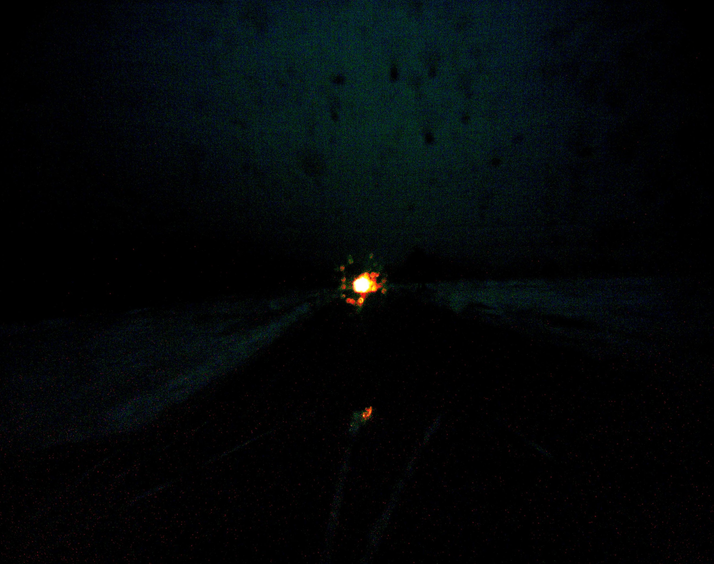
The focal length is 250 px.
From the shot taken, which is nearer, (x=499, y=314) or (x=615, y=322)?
(x=615, y=322)

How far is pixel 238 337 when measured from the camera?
1030 centimetres

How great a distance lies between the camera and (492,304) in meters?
17.0

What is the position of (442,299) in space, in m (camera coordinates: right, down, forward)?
(7.86, 1.37, 23.39)

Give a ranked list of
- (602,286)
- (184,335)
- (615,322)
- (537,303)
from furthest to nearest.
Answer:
1. (602,286)
2. (537,303)
3. (184,335)
4. (615,322)

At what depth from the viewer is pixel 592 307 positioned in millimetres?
12671

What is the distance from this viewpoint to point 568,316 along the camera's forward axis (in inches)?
416

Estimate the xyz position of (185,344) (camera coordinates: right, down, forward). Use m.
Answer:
(-6.60, 2.29, 9.55)

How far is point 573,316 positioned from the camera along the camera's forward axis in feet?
34.2

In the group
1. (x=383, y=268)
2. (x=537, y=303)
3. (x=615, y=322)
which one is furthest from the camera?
(x=383, y=268)

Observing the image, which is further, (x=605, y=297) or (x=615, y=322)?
(x=605, y=297)

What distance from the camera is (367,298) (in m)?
25.2

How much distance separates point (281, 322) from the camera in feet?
41.2

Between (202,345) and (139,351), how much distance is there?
1.88 meters

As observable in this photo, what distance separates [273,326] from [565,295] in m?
21.2

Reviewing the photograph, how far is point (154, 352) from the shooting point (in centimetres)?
851

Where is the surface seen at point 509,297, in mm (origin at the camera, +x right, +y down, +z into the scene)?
(12424, 1044, 20664)

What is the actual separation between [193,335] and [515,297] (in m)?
22.2

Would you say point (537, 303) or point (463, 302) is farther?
point (463, 302)

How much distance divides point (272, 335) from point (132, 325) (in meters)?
15.0

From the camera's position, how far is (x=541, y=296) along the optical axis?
2011 cm

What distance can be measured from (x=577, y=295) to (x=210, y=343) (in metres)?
23.3

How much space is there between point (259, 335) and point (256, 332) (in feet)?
2.59
